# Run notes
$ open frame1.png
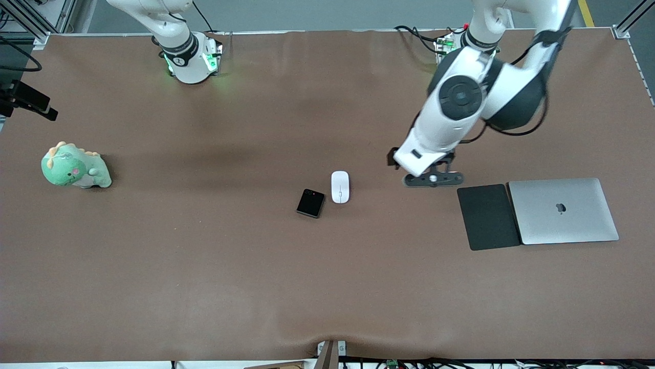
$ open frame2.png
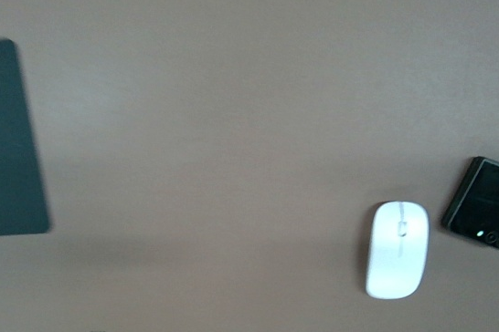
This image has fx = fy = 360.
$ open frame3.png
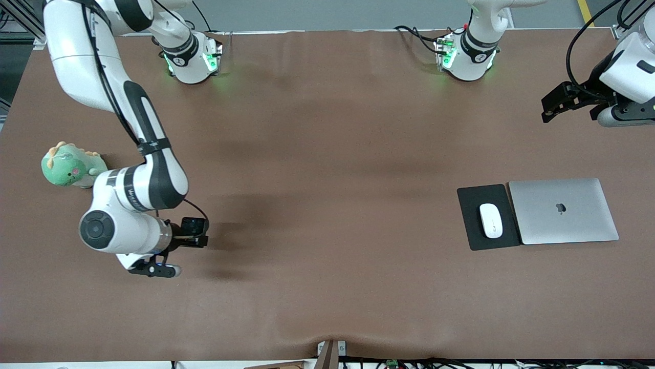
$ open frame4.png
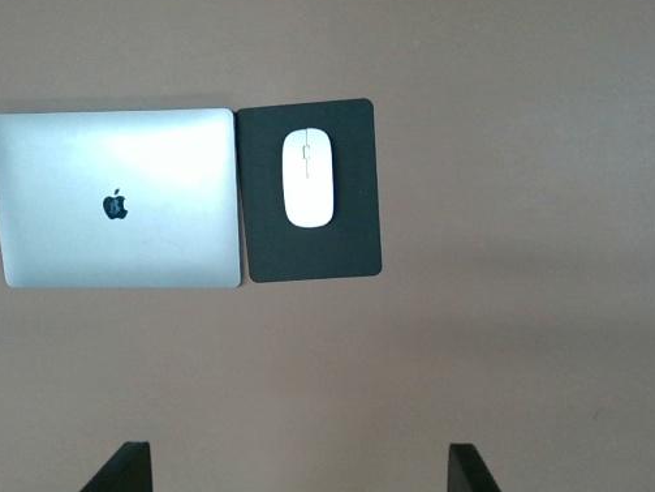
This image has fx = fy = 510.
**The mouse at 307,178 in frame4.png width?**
5.8 centimeters

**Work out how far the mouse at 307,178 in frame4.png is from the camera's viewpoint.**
59.4 centimeters

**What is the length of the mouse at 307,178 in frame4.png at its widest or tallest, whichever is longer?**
11.5 centimeters

